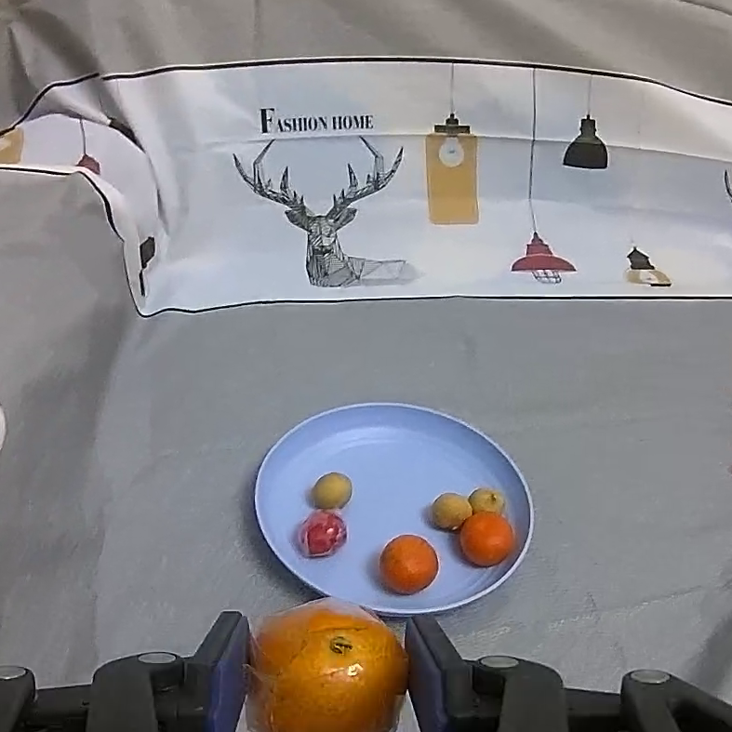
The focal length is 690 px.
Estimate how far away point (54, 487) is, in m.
0.435
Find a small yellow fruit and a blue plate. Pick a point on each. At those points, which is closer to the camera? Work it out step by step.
Small yellow fruit: pixel (446, 514), depth ~ 49.9 cm
Blue plate: pixel (400, 456), depth ~ 55.3 cm
Compare the depths: 49.9 < 55.3
Closer: small yellow fruit
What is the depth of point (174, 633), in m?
0.434
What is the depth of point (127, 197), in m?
0.657
